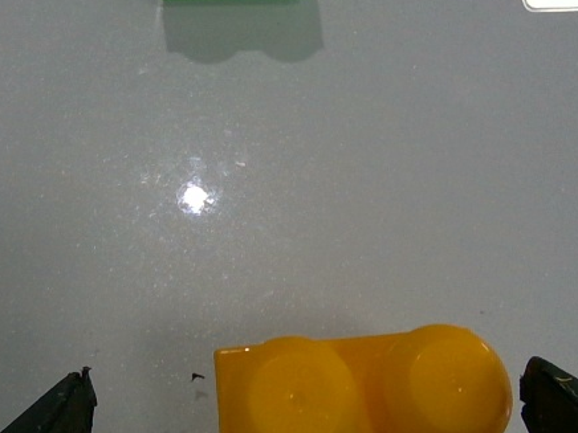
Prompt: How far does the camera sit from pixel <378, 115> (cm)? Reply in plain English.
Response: Pixel <378, 115> lies at roughly 21.1 centimeters from the camera.

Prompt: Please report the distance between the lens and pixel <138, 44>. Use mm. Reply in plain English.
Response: The z-distance from the camera to pixel <138, 44> is 216 millimeters.

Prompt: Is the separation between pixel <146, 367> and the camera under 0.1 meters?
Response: nope

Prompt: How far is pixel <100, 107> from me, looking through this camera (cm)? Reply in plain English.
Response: Pixel <100, 107> sits 20.1 centimeters from the camera.

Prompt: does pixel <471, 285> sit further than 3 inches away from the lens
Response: yep

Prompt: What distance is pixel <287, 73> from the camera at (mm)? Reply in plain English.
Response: Seen from the camera, pixel <287, 73> lies at a depth of 216 millimeters.

